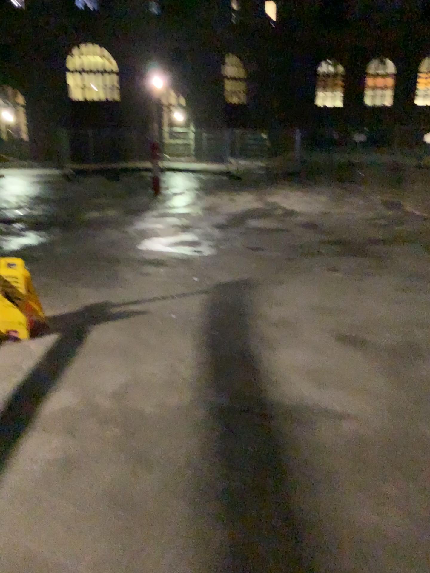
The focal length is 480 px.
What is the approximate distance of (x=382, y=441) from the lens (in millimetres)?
2598

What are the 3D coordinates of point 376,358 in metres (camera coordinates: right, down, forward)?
(1.18, 0.57, 3.47)

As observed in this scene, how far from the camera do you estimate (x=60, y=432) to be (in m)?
2.71

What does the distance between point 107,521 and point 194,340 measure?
1846 mm

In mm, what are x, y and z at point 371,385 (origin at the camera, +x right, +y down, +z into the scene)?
(1037, 690, 3127)

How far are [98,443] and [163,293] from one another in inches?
96.3

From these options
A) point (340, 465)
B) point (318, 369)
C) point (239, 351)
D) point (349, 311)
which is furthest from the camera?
point (349, 311)

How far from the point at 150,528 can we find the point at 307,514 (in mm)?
694

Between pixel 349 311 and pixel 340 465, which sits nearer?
pixel 340 465

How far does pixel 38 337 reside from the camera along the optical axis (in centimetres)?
388

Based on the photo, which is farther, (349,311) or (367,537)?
(349,311)

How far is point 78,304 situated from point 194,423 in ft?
7.46

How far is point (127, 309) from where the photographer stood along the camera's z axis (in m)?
4.48

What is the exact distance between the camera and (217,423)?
2773 millimetres

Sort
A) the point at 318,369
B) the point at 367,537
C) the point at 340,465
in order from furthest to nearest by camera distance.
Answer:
the point at 318,369 > the point at 340,465 > the point at 367,537

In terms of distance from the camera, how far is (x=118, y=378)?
3.27 m

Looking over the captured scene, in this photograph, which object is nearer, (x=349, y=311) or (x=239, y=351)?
(x=239, y=351)

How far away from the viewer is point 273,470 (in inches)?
94.3

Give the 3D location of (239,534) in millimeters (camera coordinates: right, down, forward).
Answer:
(108, 1083, 2020)

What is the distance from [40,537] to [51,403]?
105cm

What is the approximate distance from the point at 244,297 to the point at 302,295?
1.97 ft

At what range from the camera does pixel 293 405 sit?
2.93 m

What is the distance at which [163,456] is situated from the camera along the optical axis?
2.50m
